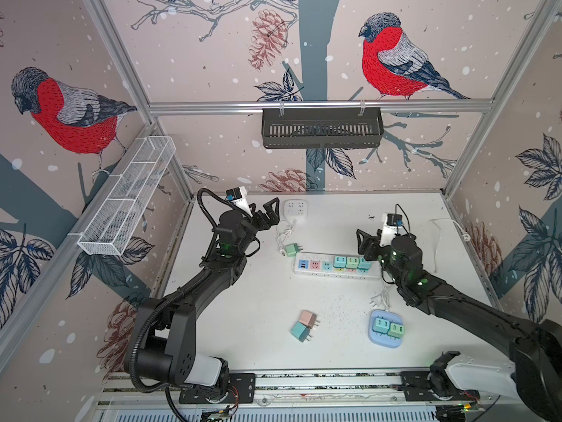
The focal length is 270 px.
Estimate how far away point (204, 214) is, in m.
0.626
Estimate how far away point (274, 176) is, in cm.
121.6
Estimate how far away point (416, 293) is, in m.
0.615
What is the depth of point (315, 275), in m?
0.958
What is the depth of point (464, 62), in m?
0.852
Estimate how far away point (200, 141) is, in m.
1.076
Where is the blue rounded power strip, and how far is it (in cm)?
(384, 339), 80.6 cm
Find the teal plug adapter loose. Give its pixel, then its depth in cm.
(381, 325), 78.8 cm
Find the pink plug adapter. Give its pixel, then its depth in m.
(308, 318), 0.858 m
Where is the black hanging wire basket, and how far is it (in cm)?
(281, 128), 95.8 cm
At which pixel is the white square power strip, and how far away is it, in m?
(296, 208), 1.147 m
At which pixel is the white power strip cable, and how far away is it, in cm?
(465, 237), 110.8 cm
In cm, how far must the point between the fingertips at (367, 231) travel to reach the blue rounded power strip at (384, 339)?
32.4
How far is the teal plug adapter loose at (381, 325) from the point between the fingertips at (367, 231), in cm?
27.6
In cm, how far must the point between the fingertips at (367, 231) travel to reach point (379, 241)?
10.4
